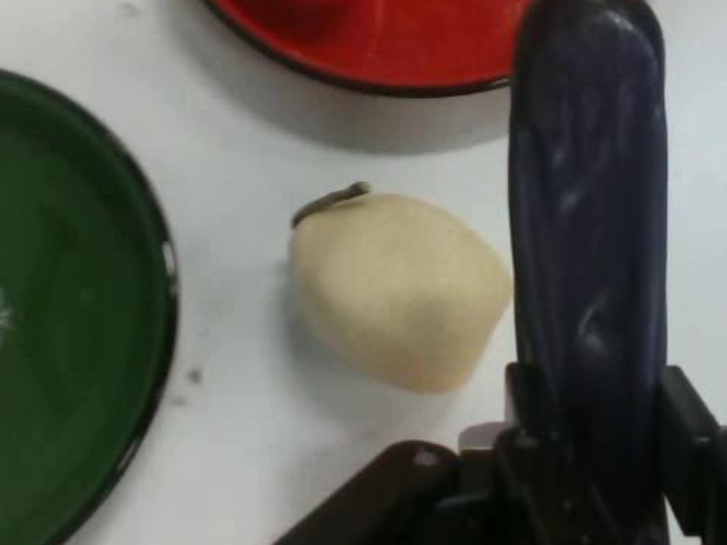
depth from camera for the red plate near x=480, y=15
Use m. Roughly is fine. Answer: ~0.41m
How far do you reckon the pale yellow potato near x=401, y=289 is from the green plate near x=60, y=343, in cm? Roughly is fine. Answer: ~16cm
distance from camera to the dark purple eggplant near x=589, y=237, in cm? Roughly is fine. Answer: ~17cm
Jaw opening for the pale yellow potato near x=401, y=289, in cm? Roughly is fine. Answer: ~9cm
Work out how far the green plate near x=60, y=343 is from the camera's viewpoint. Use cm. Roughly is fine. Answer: ~38cm
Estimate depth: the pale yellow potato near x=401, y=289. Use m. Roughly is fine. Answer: ~0.32m
